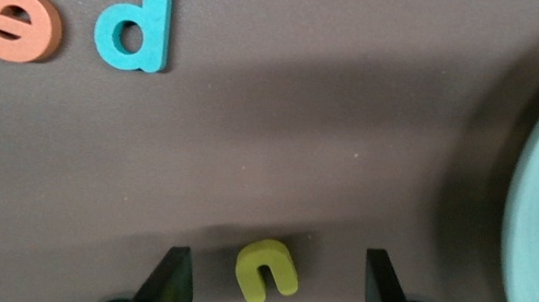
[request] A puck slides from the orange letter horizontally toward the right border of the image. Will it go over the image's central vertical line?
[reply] yes
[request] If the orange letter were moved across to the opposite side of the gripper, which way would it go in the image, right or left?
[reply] right
